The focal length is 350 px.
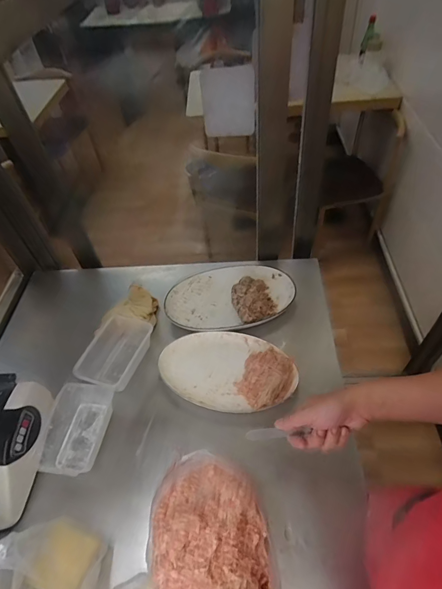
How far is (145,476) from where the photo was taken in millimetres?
631

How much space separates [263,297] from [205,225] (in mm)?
1445

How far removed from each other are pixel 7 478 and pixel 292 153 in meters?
1.20

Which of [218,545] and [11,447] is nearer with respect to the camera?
[218,545]

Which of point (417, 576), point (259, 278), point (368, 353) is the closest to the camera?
point (417, 576)

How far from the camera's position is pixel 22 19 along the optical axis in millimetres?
627

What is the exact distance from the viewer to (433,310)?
4.739ft

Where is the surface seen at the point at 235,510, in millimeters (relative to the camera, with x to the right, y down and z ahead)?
(21, 322, 496)

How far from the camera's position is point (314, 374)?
0.81m

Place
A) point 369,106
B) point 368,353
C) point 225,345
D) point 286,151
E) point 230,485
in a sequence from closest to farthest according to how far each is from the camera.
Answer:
point 230,485
point 225,345
point 286,151
point 368,353
point 369,106

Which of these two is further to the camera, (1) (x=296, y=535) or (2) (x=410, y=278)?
(2) (x=410, y=278)

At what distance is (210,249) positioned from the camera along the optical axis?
7.691 ft

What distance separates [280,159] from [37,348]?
0.97 m

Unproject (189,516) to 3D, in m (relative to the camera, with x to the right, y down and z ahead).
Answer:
(-0.046, 0.326, 0.490)

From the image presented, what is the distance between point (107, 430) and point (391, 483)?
1130mm

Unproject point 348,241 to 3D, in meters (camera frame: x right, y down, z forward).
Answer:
(0.749, -0.306, 2.069)

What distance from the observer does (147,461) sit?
0.64 metres

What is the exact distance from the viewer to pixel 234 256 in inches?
90.70

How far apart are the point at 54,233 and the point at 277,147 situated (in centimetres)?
75.8

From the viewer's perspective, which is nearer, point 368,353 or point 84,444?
point 84,444

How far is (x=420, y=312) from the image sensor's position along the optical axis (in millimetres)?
1519

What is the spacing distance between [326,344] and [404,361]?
3.379 ft

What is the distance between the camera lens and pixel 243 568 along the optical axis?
0.45m
